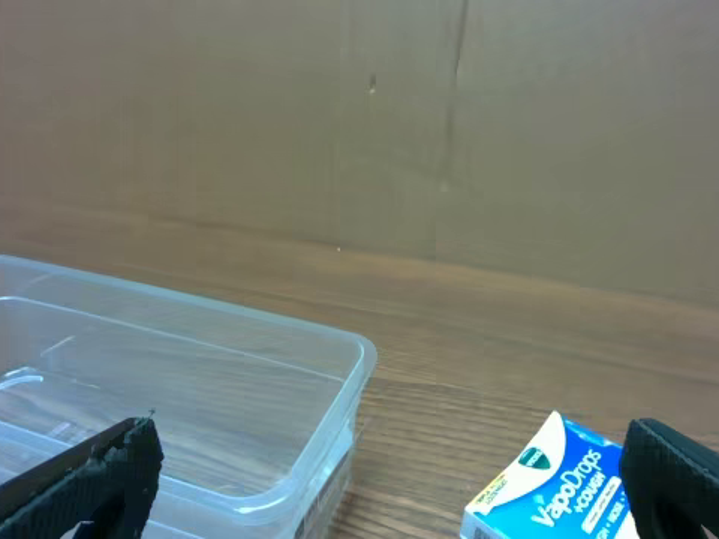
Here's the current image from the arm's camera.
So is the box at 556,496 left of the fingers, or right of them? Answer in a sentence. Relative to the gripper, the box at 556,496 is on the right.
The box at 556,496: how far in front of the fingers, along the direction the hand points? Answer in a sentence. For the fingertips to be even with the box at 556,496, the arm must advance 4.9 in.
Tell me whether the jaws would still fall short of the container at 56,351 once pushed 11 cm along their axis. yes
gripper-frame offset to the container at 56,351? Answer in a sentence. Measured from the fingertips in gripper coordinates, the container at 56,351 lies 10.2 in to the left, 5.8 in down and 9.7 in forward.
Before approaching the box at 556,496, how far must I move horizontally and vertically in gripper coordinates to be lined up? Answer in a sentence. Aligning the claw with the box at 556,496 in the gripper's frame takes 3.9 in to the right and 6.4 in down.
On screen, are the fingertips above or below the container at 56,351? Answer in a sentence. In the image, the fingertips are below the container at 56,351.
